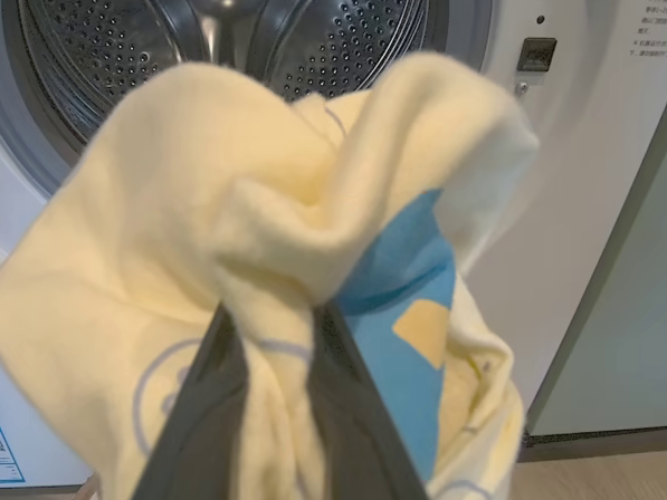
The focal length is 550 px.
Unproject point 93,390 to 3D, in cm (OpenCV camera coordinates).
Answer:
(-4.3, 2.6, 9.7)

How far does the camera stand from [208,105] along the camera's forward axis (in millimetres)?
101

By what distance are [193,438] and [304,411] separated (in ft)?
0.058

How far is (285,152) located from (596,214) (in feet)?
1.293

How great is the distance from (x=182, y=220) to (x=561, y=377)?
534 mm

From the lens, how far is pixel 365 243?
0.292ft

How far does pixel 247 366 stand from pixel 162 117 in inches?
2.08

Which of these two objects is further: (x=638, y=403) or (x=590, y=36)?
(x=638, y=403)

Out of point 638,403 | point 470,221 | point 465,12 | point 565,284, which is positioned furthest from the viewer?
point 638,403

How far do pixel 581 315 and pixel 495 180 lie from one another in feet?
1.409

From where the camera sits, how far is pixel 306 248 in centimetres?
8.3

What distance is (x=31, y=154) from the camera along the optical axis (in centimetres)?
35.1

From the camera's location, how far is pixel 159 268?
0.105 metres

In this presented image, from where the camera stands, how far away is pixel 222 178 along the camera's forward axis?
97 millimetres

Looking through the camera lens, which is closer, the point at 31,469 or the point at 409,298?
the point at 409,298

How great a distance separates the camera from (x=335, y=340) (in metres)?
0.086

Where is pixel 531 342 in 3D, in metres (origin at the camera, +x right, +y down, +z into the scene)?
(0.177, 0.084, 0.516)

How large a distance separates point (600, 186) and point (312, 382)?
0.396 metres

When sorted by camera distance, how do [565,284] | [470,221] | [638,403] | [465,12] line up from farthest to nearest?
[638,403]
[565,284]
[465,12]
[470,221]

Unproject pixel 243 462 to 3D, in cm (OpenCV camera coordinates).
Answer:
(-1.2, 2.9, 7.4)

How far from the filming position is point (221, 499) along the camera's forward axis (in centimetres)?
6.3

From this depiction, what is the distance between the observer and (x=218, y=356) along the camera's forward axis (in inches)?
3.25

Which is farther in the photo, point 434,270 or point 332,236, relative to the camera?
point 434,270
